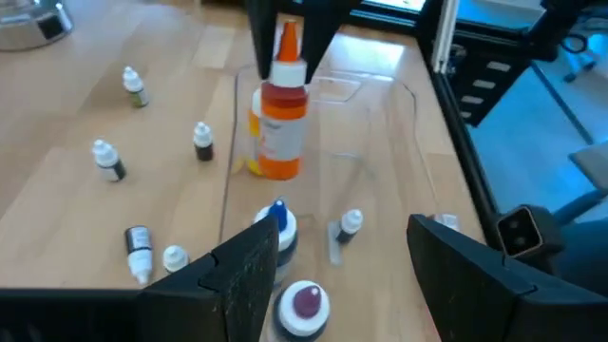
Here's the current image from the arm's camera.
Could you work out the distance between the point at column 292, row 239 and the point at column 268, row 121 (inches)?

3.4 inches.

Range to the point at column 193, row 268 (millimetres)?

68 millimetres.

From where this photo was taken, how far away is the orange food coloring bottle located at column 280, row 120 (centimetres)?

22.2 centimetres.

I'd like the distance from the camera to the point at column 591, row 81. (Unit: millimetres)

2478 millimetres.

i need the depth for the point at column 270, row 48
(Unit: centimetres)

20.0 centimetres.

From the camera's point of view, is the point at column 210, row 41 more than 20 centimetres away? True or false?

True.

